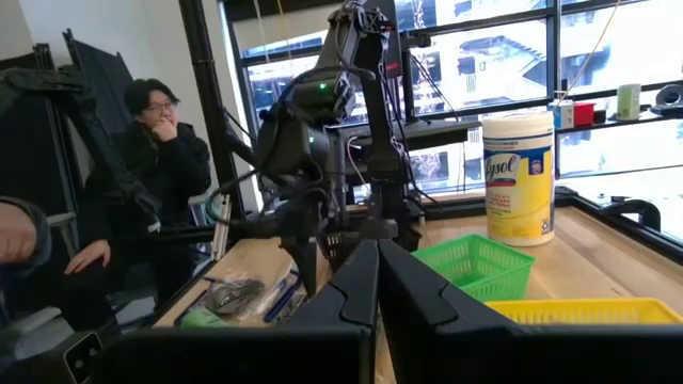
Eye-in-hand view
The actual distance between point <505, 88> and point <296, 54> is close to 7ft.
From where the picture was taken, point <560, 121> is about 7ft away.
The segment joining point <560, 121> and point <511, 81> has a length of 5ft.
